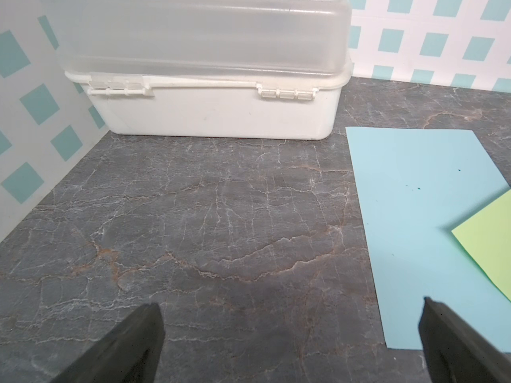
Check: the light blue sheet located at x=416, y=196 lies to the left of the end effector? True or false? False
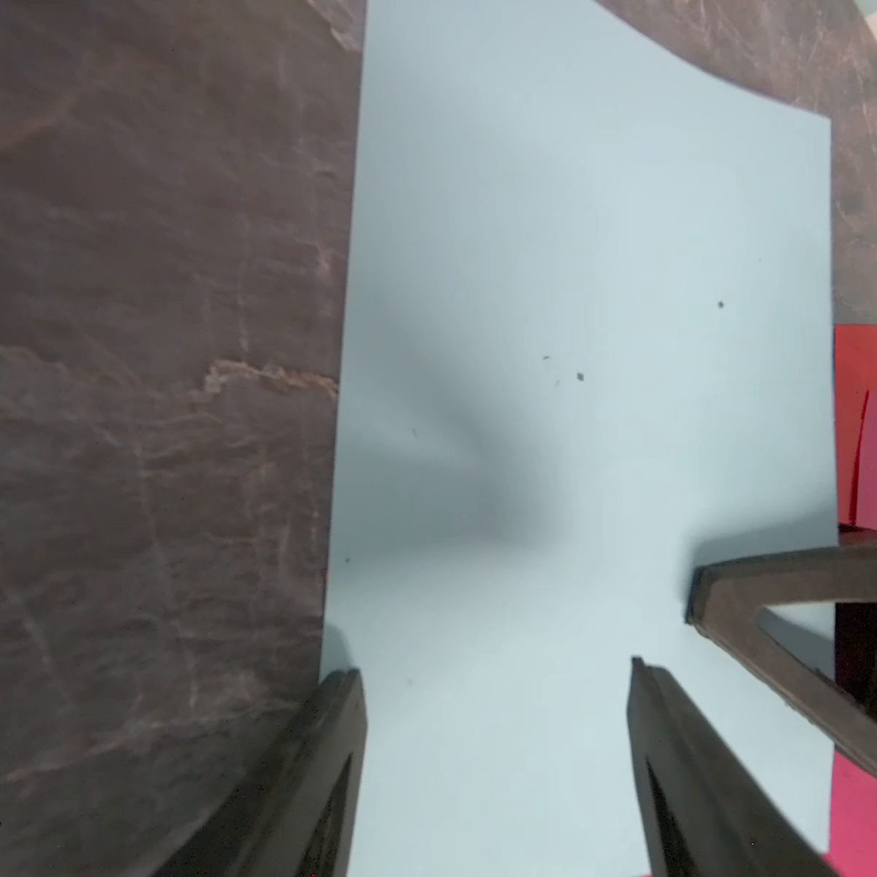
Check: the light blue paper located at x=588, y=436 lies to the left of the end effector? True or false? False
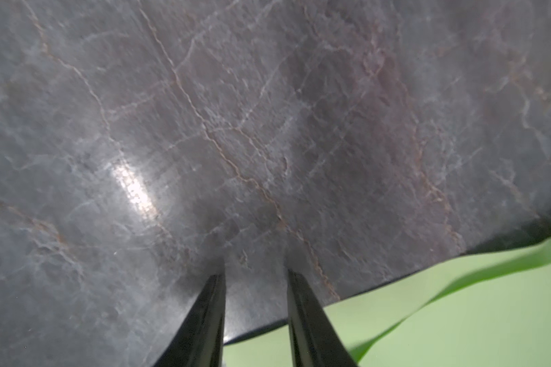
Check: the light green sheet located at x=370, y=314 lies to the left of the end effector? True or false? False
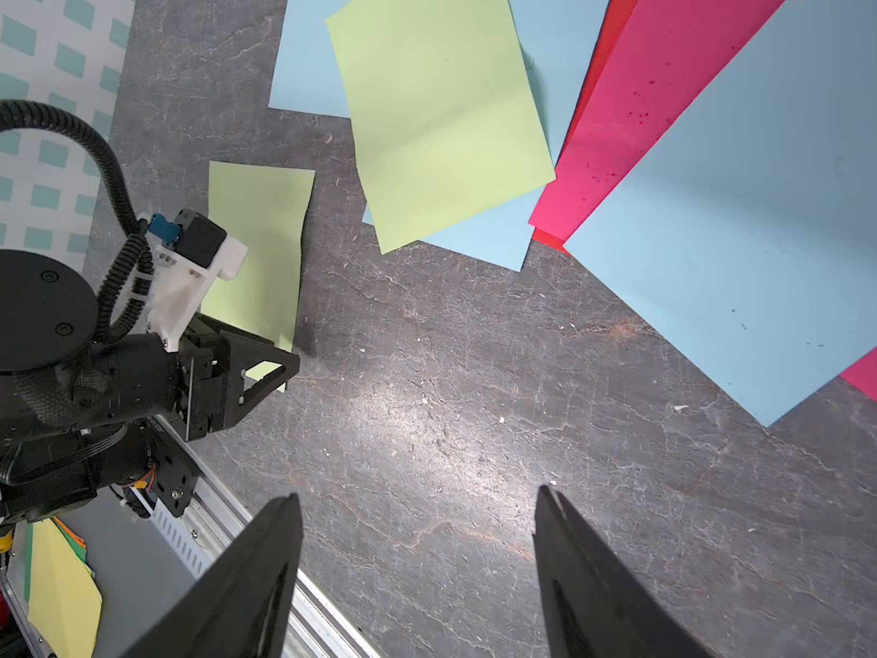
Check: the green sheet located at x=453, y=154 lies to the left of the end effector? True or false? False
